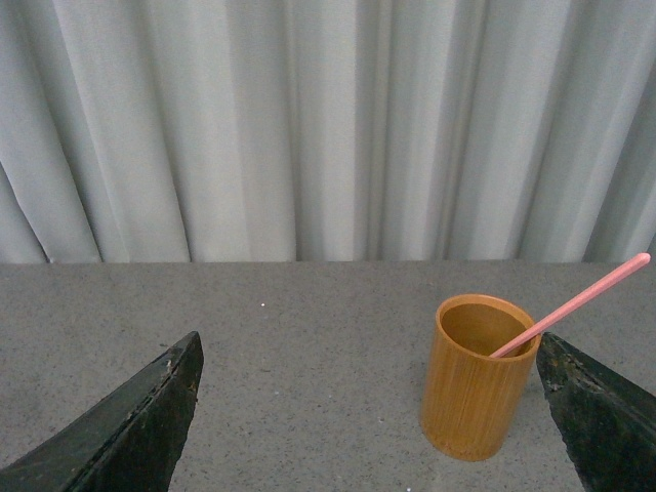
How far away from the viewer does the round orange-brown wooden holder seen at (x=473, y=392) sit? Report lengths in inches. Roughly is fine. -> 13 in or so.
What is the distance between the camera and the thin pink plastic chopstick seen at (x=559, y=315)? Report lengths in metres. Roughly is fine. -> Roughly 0.31 m from the viewpoint.
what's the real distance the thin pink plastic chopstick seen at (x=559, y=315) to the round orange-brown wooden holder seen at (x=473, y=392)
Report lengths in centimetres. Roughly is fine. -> The distance is about 9 cm.
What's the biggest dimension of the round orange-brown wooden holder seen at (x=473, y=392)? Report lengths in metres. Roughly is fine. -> around 0.15 m
